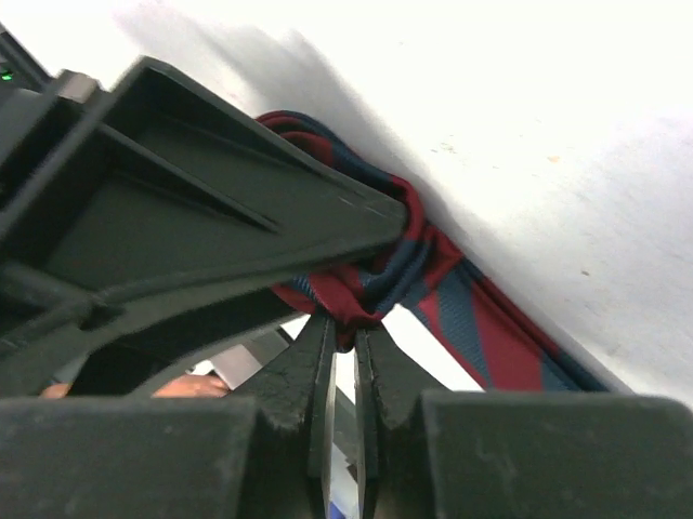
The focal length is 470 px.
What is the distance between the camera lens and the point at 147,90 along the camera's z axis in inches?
4.91

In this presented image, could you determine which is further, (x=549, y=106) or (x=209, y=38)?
(x=209, y=38)

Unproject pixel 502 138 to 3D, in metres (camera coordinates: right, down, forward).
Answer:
(0.037, -0.028, 0.109)

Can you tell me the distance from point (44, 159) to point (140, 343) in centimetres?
6.0

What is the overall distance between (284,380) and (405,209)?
71mm

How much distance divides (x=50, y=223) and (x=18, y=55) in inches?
18.53

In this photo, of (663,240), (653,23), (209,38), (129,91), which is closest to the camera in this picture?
(653,23)

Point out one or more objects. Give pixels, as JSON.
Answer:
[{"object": "tie", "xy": [473, 324]}]

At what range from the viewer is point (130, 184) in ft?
0.404

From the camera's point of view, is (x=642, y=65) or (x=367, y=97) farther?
(x=367, y=97)

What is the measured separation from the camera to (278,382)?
3.39 inches

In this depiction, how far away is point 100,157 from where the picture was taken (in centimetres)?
11.7

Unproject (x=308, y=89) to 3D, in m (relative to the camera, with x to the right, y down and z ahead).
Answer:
(-0.012, -0.056, 0.153)

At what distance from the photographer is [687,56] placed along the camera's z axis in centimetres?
7.4

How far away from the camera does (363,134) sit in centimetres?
14.6

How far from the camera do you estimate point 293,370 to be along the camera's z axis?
0.303 feet

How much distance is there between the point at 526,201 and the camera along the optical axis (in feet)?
0.377

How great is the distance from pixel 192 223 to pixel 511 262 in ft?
0.288
